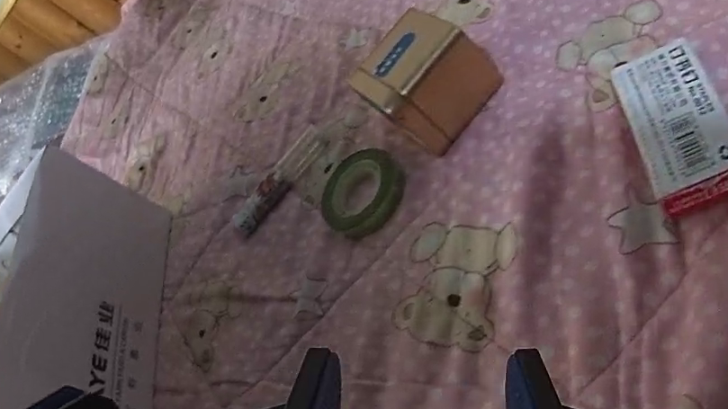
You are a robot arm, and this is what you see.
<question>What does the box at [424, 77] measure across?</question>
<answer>5.9 centimeters</answer>
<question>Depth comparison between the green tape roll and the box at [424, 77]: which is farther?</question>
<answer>the green tape roll</answer>
